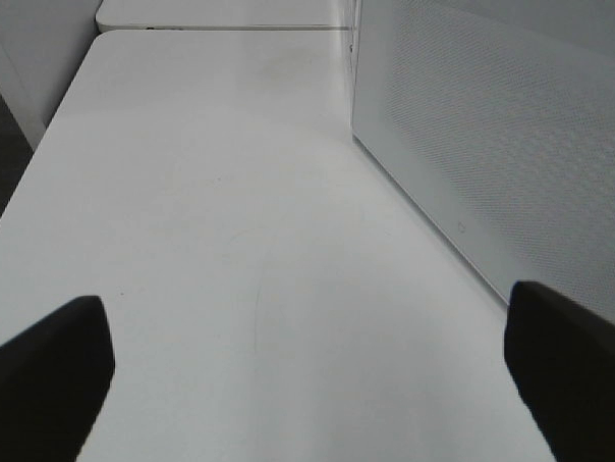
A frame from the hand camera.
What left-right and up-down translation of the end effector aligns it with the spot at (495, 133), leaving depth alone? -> Right by 0.133 m, up by 0.005 m.
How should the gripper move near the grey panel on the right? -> Move slowly and keep the fingers clear of the panel so they don't bump or scrape it.
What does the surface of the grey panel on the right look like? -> It has a fine, speckled, mesh-like texture.
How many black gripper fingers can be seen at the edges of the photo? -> Two
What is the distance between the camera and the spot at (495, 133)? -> 0.354 m.
